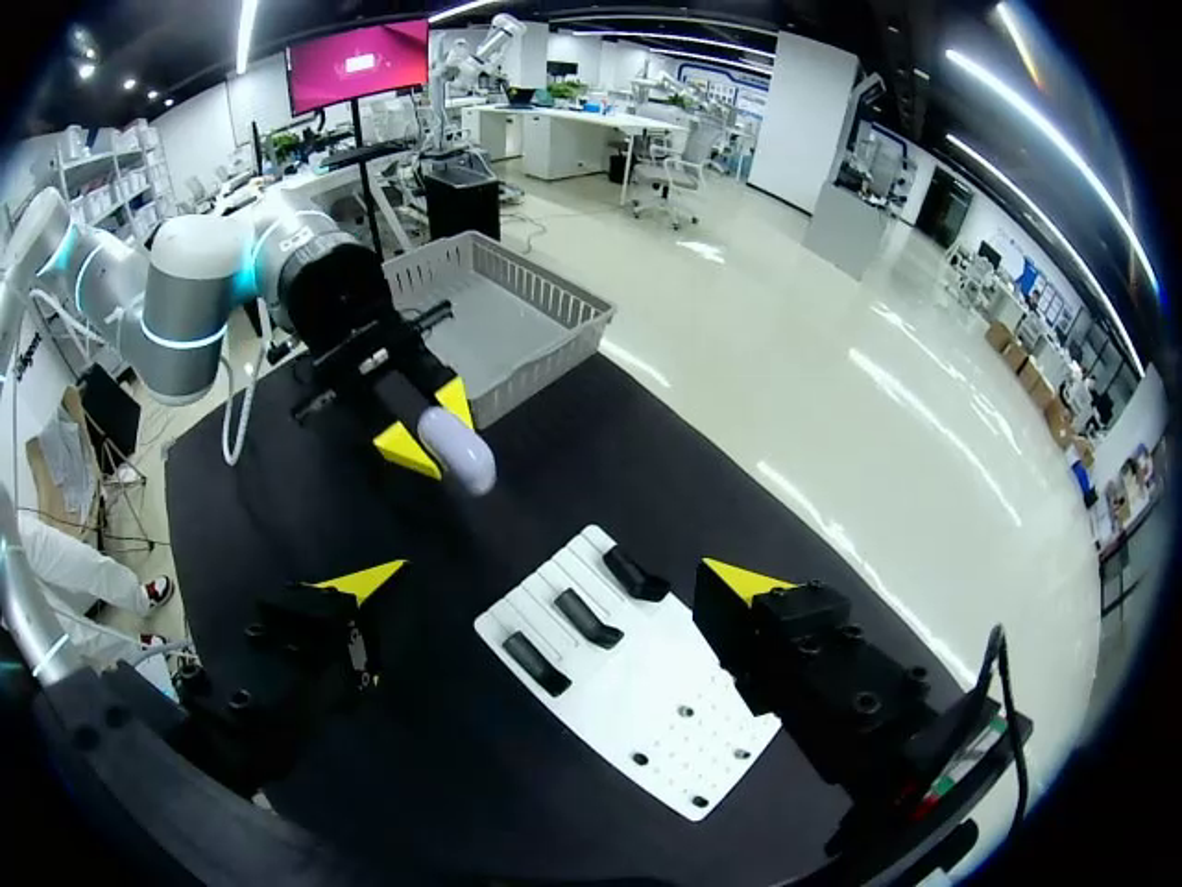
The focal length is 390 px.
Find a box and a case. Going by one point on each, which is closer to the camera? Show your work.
Box: pixel (497, 331), depth ~ 56.1 cm
Case: pixel (455, 451), depth ~ 19.5 cm
Comparison: 19.5 < 56.1
Closer: case
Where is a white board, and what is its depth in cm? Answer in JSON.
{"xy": [639, 690], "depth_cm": 28.5}
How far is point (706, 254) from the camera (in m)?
2.476
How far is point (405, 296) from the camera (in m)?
0.579
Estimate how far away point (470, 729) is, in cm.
25.7
